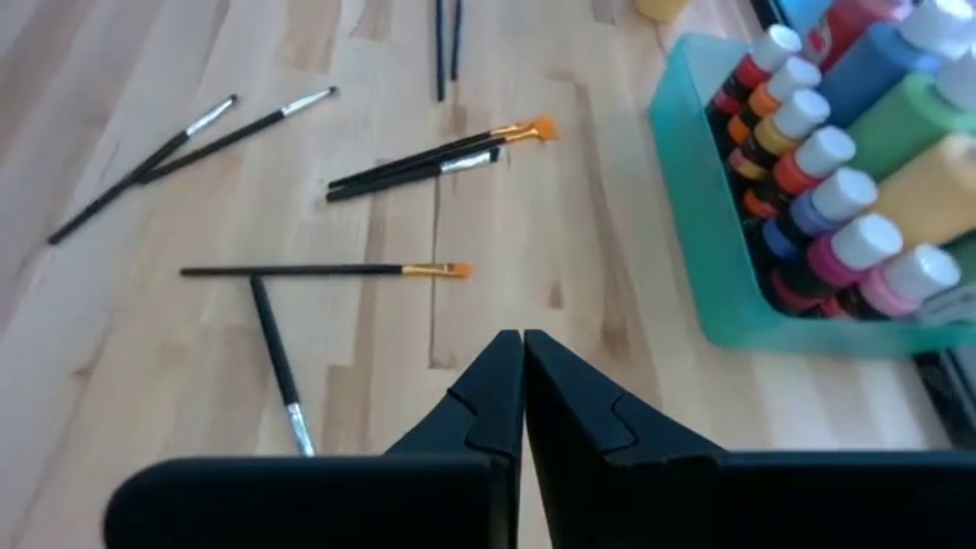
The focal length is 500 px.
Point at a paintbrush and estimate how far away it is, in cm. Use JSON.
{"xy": [540, 128], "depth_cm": 39.9}
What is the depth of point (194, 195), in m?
0.313
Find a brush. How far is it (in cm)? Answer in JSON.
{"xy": [485, 157], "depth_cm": 37.2}
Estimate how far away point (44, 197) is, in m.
0.292
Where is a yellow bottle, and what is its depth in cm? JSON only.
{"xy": [926, 195], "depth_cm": 27.2}
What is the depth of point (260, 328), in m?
0.280
